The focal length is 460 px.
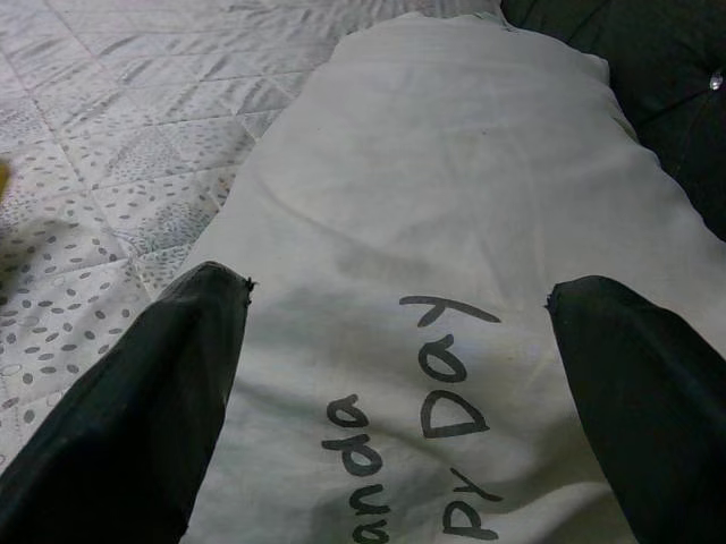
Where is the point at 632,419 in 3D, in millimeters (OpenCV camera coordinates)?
(43, 24, 75)

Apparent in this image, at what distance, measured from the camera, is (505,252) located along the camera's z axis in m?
0.187

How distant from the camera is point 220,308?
0.273ft

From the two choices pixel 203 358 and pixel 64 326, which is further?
pixel 64 326

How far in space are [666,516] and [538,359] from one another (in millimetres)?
83

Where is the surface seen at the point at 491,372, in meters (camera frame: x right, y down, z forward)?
(0.042, 0.034, 0.152)

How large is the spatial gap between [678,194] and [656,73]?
25.2 centimetres

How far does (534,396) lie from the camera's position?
0.147 m

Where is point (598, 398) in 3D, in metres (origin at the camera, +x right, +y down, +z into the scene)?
(0.043, 0.024, 0.085)

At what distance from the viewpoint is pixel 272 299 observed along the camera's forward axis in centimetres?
18.5

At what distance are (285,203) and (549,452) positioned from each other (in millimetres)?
159

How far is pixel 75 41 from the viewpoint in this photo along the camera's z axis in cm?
64.4

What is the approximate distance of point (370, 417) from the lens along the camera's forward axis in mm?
163

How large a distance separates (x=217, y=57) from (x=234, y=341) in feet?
2.293

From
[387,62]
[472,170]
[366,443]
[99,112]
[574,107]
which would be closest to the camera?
[366,443]

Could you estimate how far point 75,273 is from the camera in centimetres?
35.0

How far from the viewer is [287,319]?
179 millimetres

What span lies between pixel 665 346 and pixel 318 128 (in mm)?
251

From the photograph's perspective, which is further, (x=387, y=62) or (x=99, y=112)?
(x=99, y=112)

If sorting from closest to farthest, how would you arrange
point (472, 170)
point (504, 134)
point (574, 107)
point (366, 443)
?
point (366, 443) < point (472, 170) < point (504, 134) < point (574, 107)

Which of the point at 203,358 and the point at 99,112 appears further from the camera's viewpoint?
the point at 99,112

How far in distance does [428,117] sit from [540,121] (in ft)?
0.224

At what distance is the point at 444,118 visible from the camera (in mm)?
269
